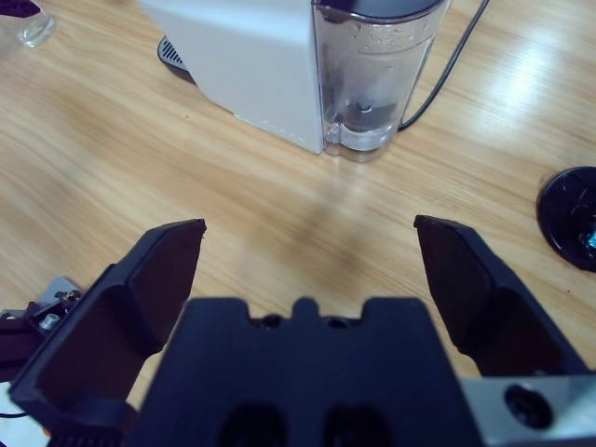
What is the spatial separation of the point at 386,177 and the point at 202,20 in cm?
22.2

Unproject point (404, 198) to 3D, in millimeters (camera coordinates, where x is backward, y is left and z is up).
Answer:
(-299, -107, 40)

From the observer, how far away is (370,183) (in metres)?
0.307

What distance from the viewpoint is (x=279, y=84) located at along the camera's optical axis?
241 millimetres

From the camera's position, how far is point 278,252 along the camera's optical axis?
0.299 m

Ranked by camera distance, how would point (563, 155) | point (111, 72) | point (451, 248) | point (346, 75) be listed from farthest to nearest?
point (111, 72), point (563, 155), point (346, 75), point (451, 248)

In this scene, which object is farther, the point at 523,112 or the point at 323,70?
the point at 523,112

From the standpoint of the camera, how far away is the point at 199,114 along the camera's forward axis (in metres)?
0.356

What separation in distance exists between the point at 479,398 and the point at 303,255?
0.821ft

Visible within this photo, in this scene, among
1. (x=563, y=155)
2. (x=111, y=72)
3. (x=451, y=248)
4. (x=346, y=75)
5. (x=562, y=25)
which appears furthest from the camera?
(x=111, y=72)

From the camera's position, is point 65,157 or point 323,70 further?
point 65,157

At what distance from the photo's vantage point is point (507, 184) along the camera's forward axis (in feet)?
0.952

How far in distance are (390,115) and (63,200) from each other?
0.400 m

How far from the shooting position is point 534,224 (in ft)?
0.909

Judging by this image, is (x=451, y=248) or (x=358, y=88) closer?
(x=451, y=248)

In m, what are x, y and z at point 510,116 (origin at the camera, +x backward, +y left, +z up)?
(-0.308, -0.231, 0.134)

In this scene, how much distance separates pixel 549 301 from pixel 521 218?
0.084m

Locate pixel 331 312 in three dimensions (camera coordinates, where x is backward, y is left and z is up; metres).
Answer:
(-0.278, -0.026, -0.077)

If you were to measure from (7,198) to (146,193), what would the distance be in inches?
8.22

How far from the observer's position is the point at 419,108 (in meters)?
0.323

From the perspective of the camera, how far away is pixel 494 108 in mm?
312

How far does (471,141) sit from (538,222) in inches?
4.29

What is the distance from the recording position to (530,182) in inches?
11.33
